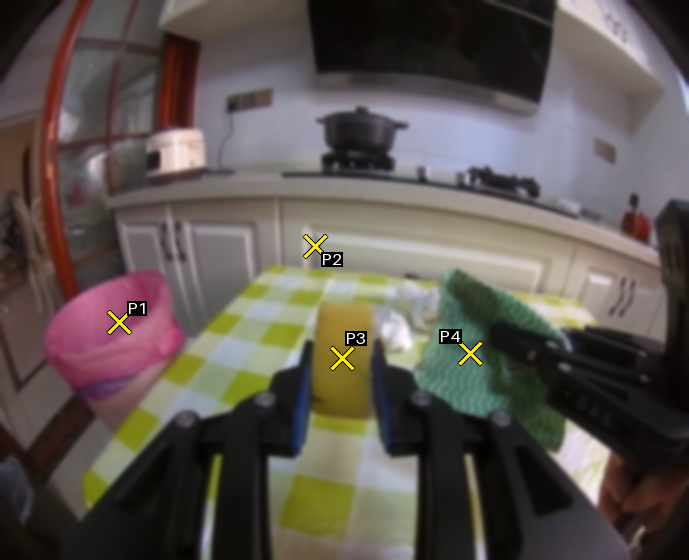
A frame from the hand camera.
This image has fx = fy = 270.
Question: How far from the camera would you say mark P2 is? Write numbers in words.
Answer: sixty-two centimetres

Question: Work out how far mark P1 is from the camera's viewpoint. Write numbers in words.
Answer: thirty-eight centimetres

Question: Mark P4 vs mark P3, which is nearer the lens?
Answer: mark P3

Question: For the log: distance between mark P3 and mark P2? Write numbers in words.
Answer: fifty-four centimetres

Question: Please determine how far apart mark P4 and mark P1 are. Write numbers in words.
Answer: fifty-seven centimetres

